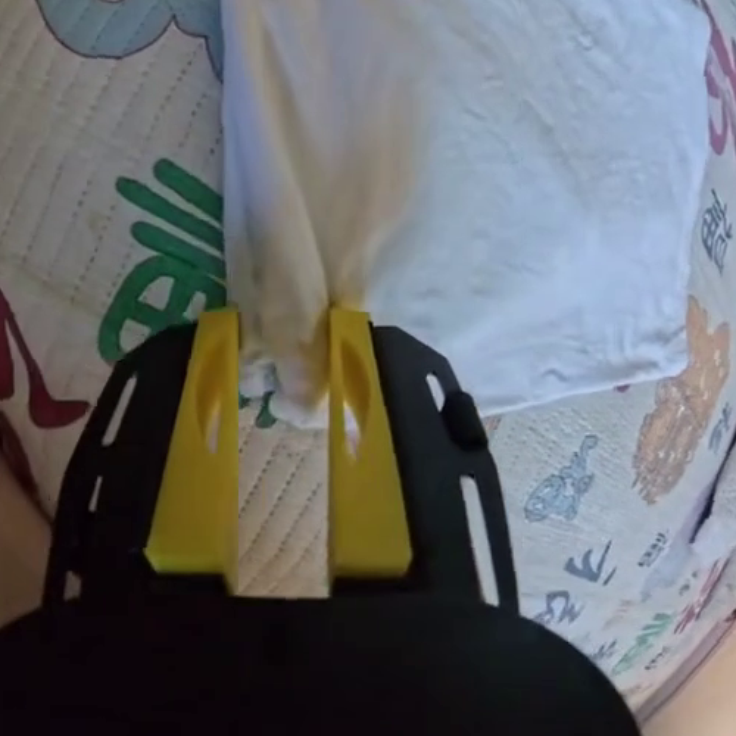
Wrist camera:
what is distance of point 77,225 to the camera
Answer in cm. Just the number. 13.2
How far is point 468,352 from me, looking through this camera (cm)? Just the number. 21.3
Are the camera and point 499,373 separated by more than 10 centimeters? yes
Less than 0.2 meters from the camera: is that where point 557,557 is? no
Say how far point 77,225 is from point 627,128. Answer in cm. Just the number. 32.2
